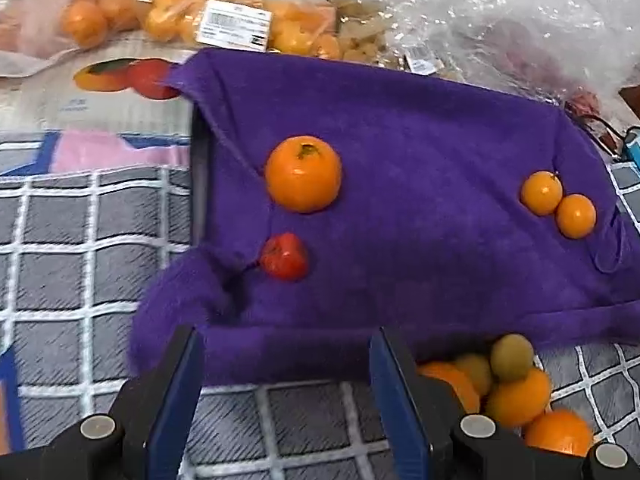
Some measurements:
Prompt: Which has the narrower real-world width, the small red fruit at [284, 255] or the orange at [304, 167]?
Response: The small red fruit.

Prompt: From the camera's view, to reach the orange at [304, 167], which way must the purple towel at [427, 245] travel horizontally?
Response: Left.

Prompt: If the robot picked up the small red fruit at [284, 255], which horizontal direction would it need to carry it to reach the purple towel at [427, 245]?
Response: Right.

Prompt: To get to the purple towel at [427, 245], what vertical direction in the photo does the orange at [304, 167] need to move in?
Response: Down.

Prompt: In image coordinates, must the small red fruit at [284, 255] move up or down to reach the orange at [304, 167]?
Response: Up.

